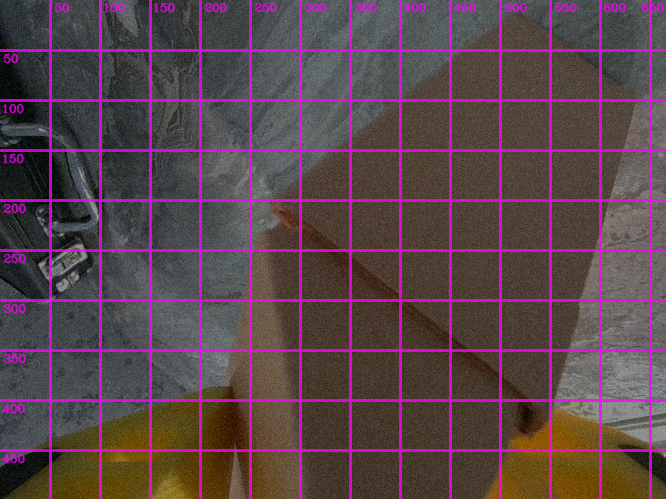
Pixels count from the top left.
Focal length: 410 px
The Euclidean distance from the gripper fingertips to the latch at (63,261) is 359 mm.
